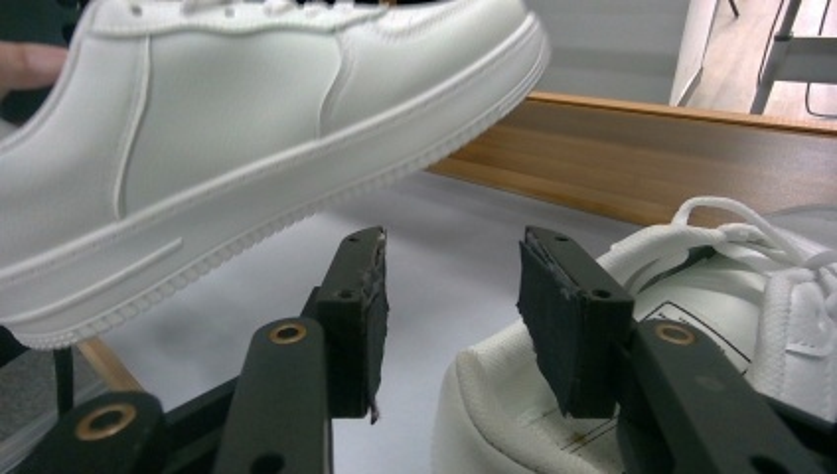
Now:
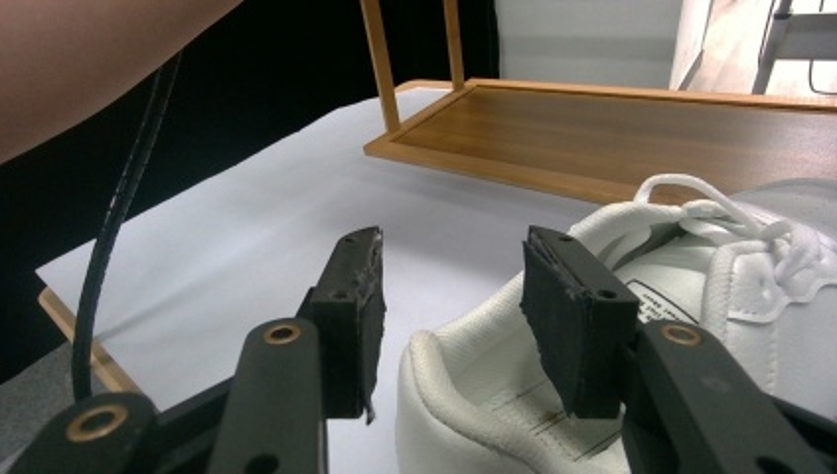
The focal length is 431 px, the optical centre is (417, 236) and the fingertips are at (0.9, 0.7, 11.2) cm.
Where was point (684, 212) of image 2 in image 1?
[723, 235]
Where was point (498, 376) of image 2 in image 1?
[525, 394]
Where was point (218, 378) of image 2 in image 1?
[224, 378]
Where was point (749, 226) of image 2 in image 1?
[789, 252]
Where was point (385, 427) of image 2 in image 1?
[416, 435]
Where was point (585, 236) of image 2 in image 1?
[626, 256]
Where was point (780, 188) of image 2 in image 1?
[807, 213]
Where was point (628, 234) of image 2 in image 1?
[666, 256]
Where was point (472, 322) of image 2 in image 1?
[509, 340]
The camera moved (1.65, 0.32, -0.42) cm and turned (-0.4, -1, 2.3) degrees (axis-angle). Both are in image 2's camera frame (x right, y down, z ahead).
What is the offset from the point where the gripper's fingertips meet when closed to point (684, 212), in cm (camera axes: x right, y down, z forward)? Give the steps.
In image 1: (723, 235)
Lens distortion: small
Without the rotation = (723, 235) rotated by (0.4, 1, -2.3) degrees = (734, 219)
Disparity in x = 734 − 684 = 50 px
Pixels from centre = 734 − 417 = 317 px
Depth = (focal length × move right − pixels from centre × move ahead) ÷ disparity = (431 × 1.65 − 317 × (-0.42)) ÷ 50 = (711.15 − (-133.14)) ÷ 50 = 844.29 ÷ 50 = 16.9 cm
Right of the camera = (x − centre x) × depth ÷ focal length = (684 − 417) × 16.9 ÷ 431 = 10.5 cm
Down from the camera = (y − centre y) × depth ÷ focal length = (212 − 236) × 16.9 ÷ 431 = -0.9 cm
From the fingertips = (right, down, depth) − fingertips = (10.5, -0.9, 16.9) − (0.9, 0.7, 11.2) = (9.6, -1.6, 5.7) cm
Is that point where the fingertips would close? no
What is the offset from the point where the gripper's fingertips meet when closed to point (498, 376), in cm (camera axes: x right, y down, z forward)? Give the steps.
In image 1: (525, 394)
Lens distortion: small
Without the rotation = (525, 394) rotated by (0.4, 1, -2.3) degrees = (539, 387)
Disparity in x = 539 − 498 = 41 px
Pixels from centre = 539 − 417 = 122 px
Depth = (focal length × move right − pixels from centre × move ahead) ÷ disparity = (431 × 1.65 − 122 × (-0.42)) ÷ 41 = (711.15 − (-51.24)) ÷ 41 = 762.39 ÷ 41 = 18.6 cm
Right of the camera = (x − centre x) × depth ÷ focal length = (498 − 417) × 18.6 ÷ 431 = 3.5 cm
Down from the camera = (y − centre y) × depth ÷ focal length = (376 − 236) × 18.6 ÷ 431 = 6.0 cm
From the fingertips = (right, down, depth) − fingertips = (3.5, 6.0, 18.6) − (0.9, 0.7, 11.2) = (2.6, 5.3, 7.4) cm
Is that point where the fingertips would close? no
